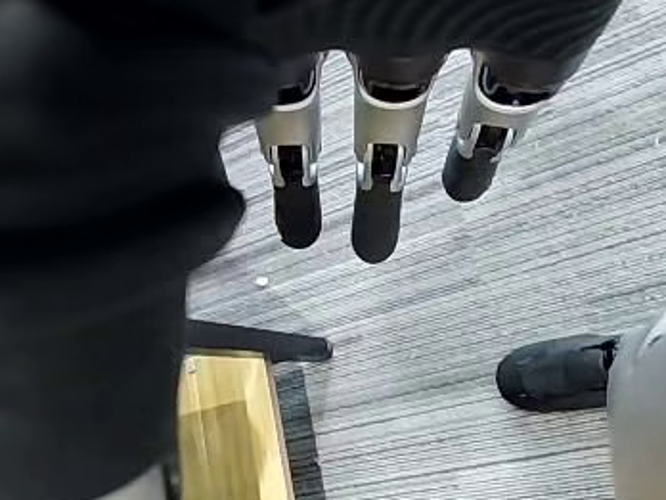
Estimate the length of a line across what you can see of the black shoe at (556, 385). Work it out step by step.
Real size ≈ 6.3 cm
Edges: (556, 340), (556, 410)
Size in pixels = 410 - 340 = 70 px
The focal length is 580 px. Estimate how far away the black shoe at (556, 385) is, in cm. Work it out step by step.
Depth = focal length * real size / size in pixels = 580 * 6.3 / 70 = 52.2 cm
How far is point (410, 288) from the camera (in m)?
0.61
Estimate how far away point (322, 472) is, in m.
0.63
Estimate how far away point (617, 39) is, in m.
0.55
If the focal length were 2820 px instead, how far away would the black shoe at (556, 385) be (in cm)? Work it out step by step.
Depth = focal length * real size / size in pixels = 2820 * 6.3 / 70 = 253.8 cm
